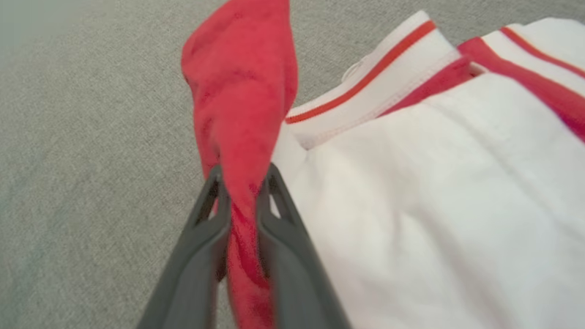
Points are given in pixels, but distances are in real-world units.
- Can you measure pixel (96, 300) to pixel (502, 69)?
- About 19.9cm, straight-line.
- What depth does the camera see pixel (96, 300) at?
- The camera is 15.1cm from pixel (96, 300).
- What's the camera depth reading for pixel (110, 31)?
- Approximately 28.0cm.
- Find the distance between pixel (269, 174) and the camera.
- Maybe 9.4cm.
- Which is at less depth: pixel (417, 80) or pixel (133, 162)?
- Pixel (417, 80) is nearer the lens.
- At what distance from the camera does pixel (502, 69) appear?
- The camera is 16.1cm from pixel (502, 69).
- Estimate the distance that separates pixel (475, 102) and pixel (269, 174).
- ~8.0cm
